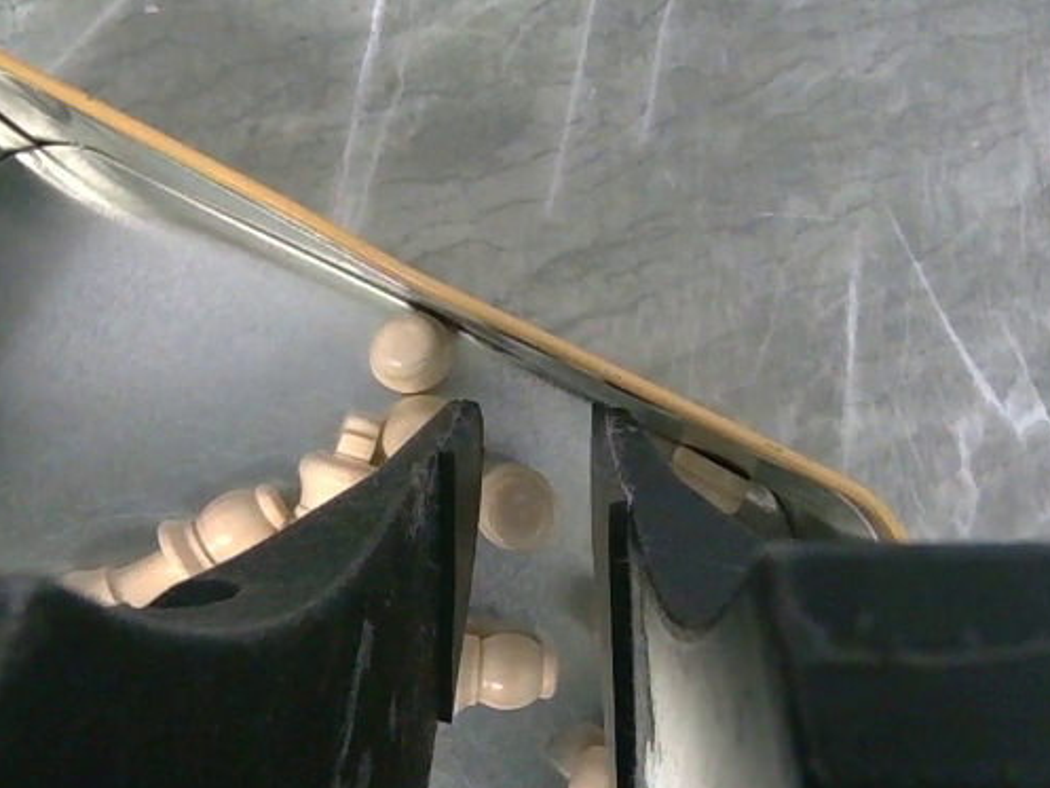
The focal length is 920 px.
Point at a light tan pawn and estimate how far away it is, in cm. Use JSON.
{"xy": [505, 677], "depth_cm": 16.6}
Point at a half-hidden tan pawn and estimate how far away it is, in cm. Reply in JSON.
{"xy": [413, 341], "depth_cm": 15.9}
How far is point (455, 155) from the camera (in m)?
0.195
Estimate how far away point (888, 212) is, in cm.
20.6
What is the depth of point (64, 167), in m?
0.180
